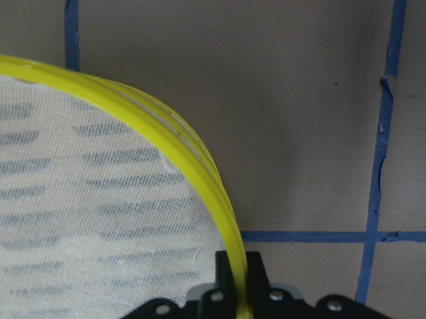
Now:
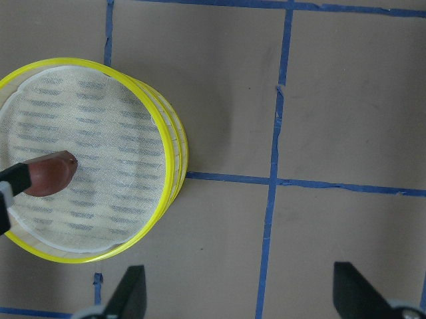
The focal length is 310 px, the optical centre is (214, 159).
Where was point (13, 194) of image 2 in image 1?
moved
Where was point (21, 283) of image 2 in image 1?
out of view
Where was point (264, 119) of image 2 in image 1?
[360, 136]
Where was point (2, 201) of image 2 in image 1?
moved
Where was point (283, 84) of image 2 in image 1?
[394, 76]
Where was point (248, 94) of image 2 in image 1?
[334, 94]
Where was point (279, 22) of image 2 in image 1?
out of view
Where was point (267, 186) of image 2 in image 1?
[361, 245]
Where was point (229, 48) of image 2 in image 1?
[300, 12]
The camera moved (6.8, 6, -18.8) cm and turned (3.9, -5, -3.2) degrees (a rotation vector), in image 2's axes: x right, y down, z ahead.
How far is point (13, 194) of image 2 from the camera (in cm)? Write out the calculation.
Same point in image 1: it moved, so can't triangulate
Depth by eye ≈ 22.0 cm
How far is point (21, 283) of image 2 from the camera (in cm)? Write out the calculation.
Same point in image 1: out of view, so can't triangulate
Depth by eye ≈ 46.6 cm
